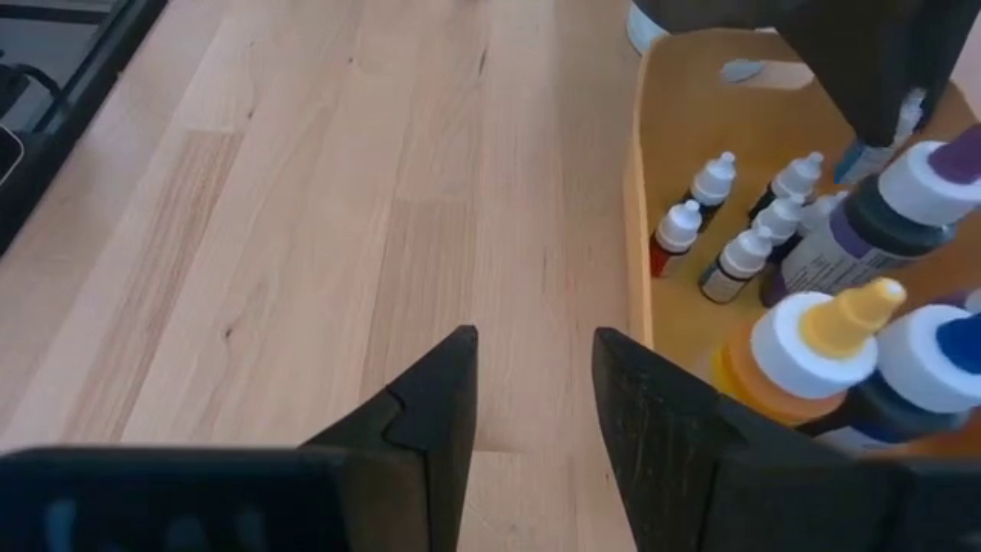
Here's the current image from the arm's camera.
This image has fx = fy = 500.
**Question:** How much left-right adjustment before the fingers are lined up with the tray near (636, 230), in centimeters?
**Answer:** right 4.9

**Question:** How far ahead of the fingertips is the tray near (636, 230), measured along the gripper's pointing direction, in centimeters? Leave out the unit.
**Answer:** 10.6

